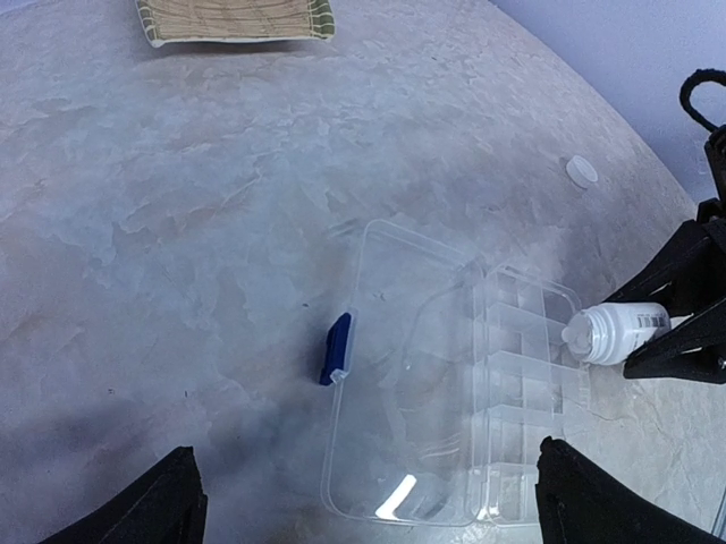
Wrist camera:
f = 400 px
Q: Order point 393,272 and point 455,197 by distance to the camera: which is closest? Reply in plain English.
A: point 393,272
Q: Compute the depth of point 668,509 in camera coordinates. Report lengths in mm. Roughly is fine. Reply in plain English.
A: It's roughly 176 mm from the lens.
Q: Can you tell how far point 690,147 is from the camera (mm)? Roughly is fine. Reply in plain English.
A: That's 477 mm.
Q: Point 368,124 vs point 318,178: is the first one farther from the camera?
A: yes
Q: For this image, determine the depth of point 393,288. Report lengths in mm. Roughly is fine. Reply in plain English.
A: Estimated at 193 mm.
